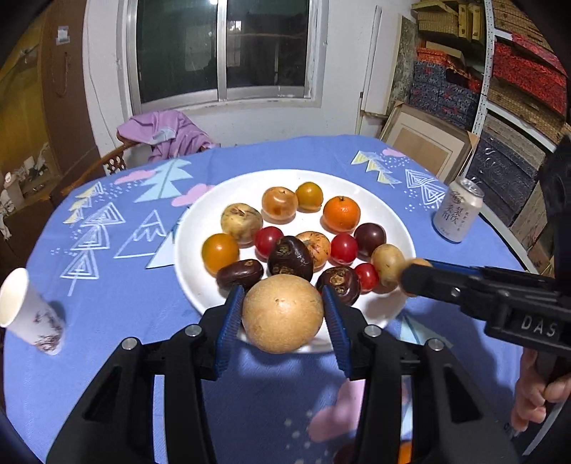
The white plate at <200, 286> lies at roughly 18.2 cm from the camera.
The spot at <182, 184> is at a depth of 34.2 cm.
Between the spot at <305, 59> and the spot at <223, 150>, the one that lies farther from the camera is the spot at <305, 59>.
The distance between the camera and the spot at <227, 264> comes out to 19.2 cm.
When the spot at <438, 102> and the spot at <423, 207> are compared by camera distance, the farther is the spot at <438, 102>.
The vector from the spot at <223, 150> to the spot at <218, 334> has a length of 42.7 cm.
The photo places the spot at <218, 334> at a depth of 7.9 cm.
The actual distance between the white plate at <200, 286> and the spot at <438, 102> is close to 157.2 cm.
